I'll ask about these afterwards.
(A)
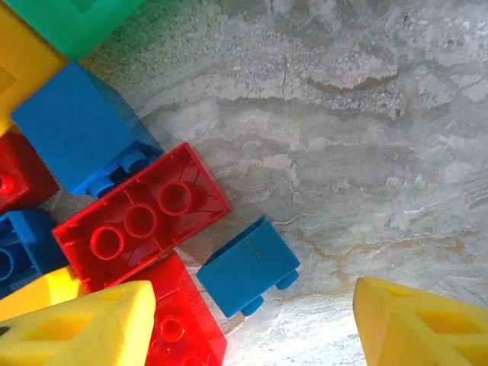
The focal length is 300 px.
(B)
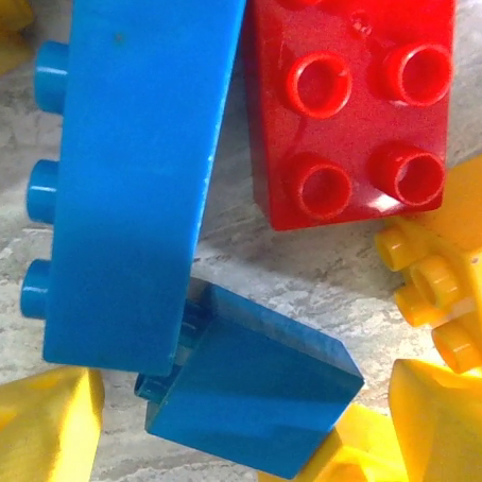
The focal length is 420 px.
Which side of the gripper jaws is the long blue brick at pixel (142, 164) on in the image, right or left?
left
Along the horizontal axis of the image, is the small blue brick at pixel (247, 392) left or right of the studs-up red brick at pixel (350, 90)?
left
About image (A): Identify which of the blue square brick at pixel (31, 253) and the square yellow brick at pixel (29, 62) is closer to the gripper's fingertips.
blue square brick
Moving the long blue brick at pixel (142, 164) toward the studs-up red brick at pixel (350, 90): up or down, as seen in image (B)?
up
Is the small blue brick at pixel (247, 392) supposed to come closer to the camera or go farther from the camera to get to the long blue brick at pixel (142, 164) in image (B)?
closer
